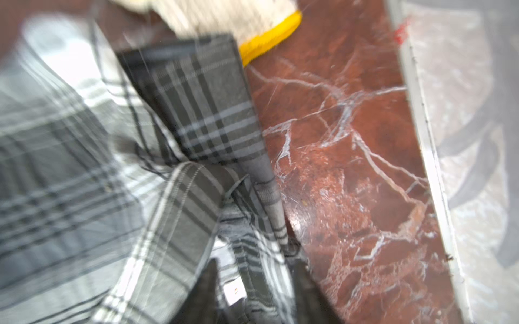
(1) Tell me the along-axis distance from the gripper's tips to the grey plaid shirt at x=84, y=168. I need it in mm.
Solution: ~45 mm
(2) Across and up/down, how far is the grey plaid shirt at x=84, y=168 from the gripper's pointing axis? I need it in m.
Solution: left: 0.117 m and up: 0.029 m
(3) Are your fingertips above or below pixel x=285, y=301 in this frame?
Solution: above
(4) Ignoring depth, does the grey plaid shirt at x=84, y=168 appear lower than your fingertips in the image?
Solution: no
